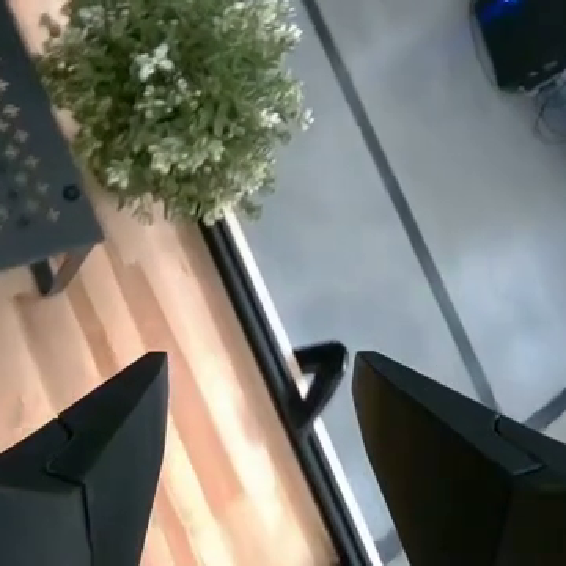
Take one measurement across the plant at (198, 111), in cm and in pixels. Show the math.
True size ≈ 15.5 cm
Opposite edges: (71, 111), (307, 111)
Size in pixels = 307 - 71 = 236 px
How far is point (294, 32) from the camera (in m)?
0.33
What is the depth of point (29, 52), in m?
0.29
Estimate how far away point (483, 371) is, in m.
1.80
